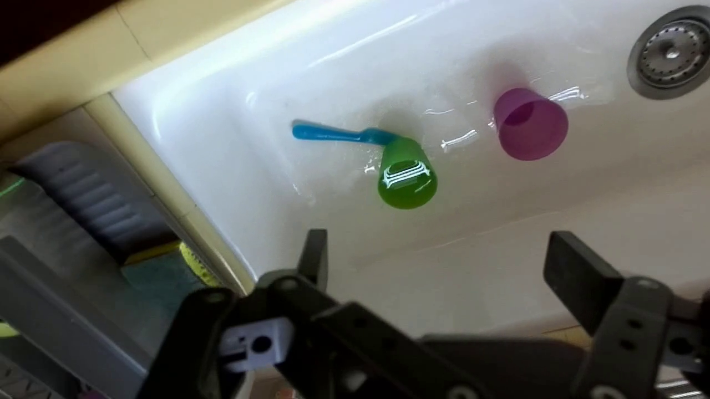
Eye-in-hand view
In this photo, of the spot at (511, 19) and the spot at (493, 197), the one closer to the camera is the spot at (511, 19).
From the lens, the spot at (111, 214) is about 39.6 centimetres away.
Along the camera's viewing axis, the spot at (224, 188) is 49.9 centimetres out.
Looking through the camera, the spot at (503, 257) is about 61.1 centimetres away.
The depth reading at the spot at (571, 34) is 49.0 centimetres.
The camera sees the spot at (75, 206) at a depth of 39.2 centimetres.
